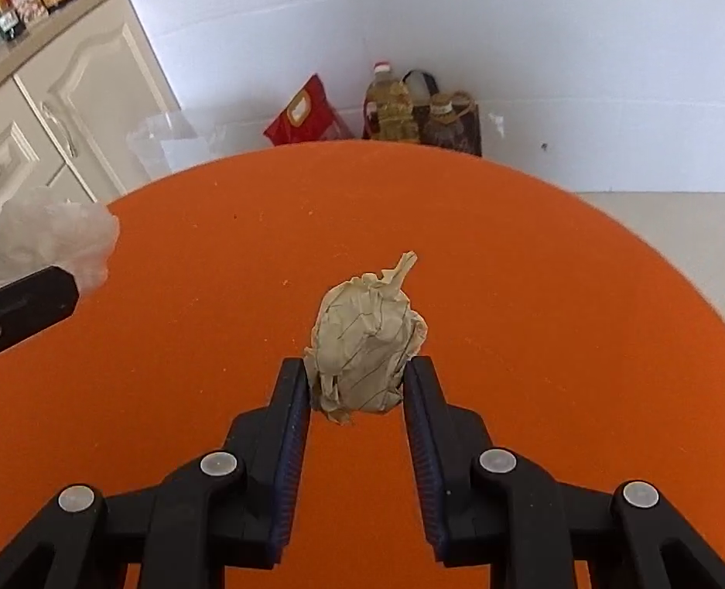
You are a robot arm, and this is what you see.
Q: Is distance camera to the spot at pixel (719, 489) smaller than 0.06 m?
A: Yes B: No
A: B
Q: Along the viewing direction, how far away is the spot at pixel (183, 535)?
A: 0.034 m B: 0.064 m C: 0.120 m
A: B
Q: How far off is the spot at pixel (531, 405) from whoever took this picture?
A: 0.384 m B: 0.177 m C: 0.082 m
A: B
Q: Work out how far the spot at pixel (619, 30) is from the camera's viewpoint.
A: 0.744 m B: 1.485 m
A: A
Q: Any idea how far the spot at pixel (380, 222) is from the spot at pixel (183, 535)?
A: 0.631 m B: 0.119 m C: 0.208 m D: 0.362 m
A: C
